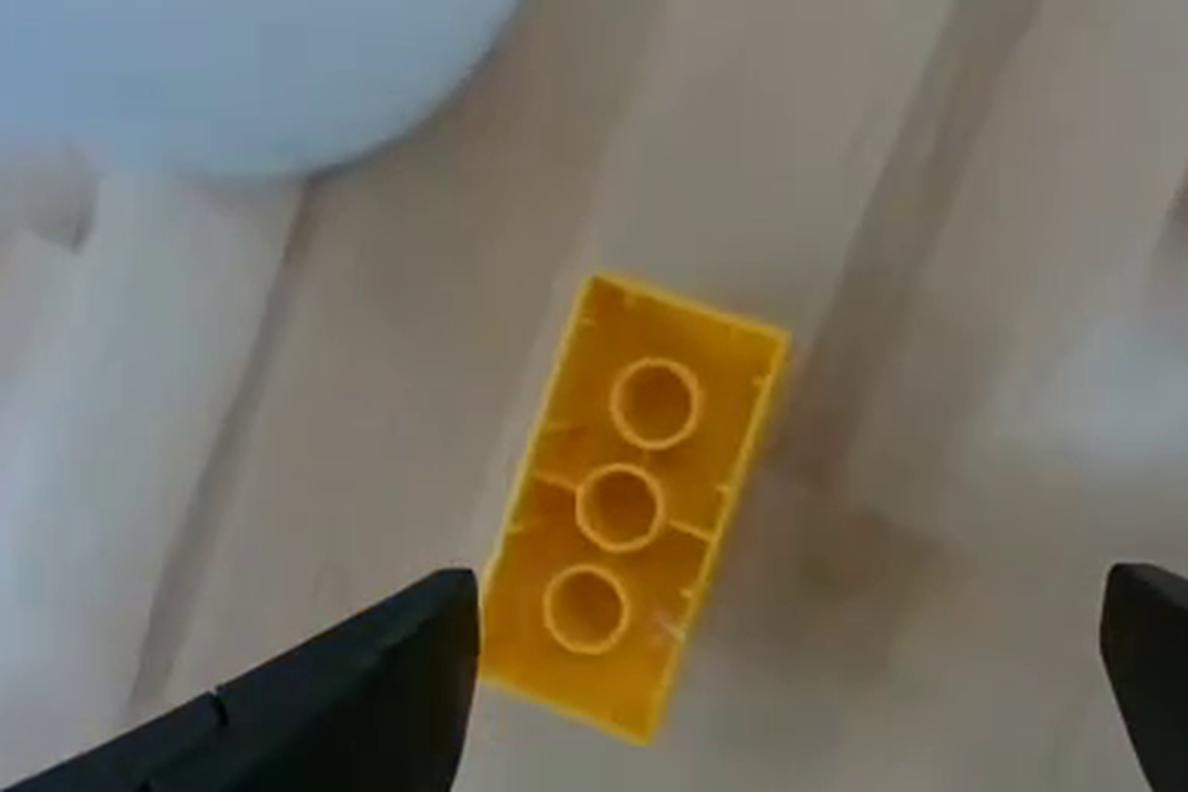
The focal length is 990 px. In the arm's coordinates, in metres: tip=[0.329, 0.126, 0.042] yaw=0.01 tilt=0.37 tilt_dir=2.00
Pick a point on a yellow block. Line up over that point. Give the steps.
Yellow block: pixel (632, 510)
Where the gripper would land: (820, 543)
Error right in the image ≈ -0.027 m
Error up in the image ≈ 0.007 m
Image right, in the arm's axes = (cos(yaw), sin(yaw)) = (cos(0.01), sin(0.01)) = (1.000, 0.010)
Image up, in the arm's axes = (-sin(yaw), cos(yaw)) = (-0.010, 1.000)
Move = error right × image right + error up × image up = -0.027 × (1.000, 0.010) + 0.007 × (-0.010, 1.000) = (-0.027, 0.007) m
Goal = tip + move = (0.329, 0.126) + (-0.027, 0.007) = (0.302, 0.133) m
Distance to move = √((-0.027)² + 0.007²) = 0.028 m
Lined up to begin with (within 0.02 m)? 0.028 ≥ 0.02, so no
